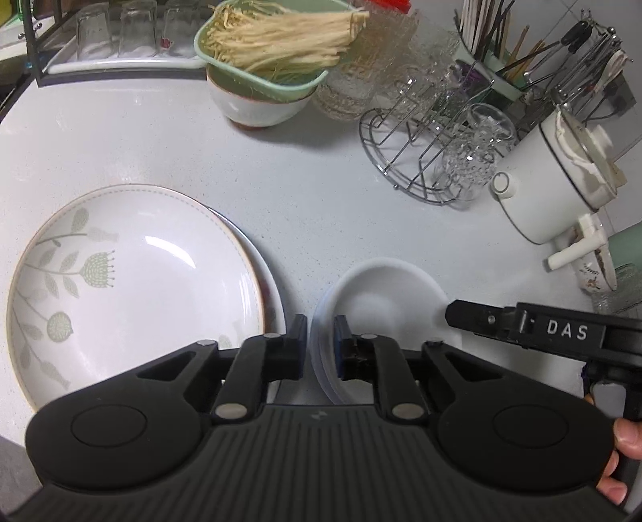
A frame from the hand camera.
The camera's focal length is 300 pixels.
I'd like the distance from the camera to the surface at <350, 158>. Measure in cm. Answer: 33.8cm
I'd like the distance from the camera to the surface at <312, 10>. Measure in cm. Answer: 23.6cm
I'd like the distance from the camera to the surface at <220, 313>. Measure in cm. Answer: 19.7cm
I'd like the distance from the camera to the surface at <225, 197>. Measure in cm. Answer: 26.3cm
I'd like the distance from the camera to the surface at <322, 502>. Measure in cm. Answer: 3.6cm
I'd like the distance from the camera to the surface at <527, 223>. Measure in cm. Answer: 39.4cm
